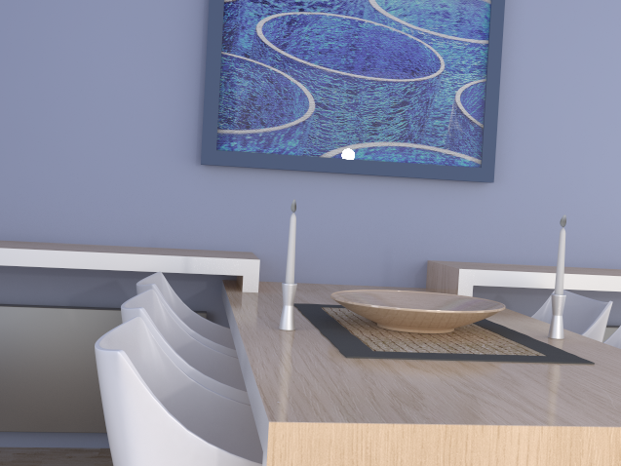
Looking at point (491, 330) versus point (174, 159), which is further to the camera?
point (174, 159)

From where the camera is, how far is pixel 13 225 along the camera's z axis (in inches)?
139

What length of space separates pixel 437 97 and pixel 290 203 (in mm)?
772

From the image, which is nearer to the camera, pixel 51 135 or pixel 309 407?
pixel 309 407

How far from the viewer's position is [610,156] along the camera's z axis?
3.85 m

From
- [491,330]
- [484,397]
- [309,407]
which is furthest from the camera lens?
[491,330]

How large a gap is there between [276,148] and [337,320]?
1.23 m

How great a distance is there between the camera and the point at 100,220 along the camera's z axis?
357cm

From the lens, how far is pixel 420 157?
12.0ft

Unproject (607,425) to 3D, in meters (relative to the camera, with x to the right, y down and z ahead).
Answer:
(0.49, 0.32, 1.41)

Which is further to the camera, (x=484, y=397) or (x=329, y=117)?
(x=329, y=117)

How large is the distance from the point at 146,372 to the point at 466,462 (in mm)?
786

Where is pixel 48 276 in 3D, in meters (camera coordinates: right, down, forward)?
(-1.06, 0.18, 3.55)

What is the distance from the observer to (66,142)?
3540 mm

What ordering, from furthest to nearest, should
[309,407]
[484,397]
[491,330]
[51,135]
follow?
[51,135] > [491,330] > [484,397] > [309,407]

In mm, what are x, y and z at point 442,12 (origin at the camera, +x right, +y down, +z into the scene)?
(559, -937, 3652)

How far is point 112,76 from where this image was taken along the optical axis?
11.7ft

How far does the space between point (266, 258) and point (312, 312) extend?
1.02 metres

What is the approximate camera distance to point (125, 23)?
11.7ft

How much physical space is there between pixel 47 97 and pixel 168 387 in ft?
6.55

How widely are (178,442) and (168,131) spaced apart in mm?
2287

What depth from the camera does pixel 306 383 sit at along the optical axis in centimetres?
162

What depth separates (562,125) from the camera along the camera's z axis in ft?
12.5
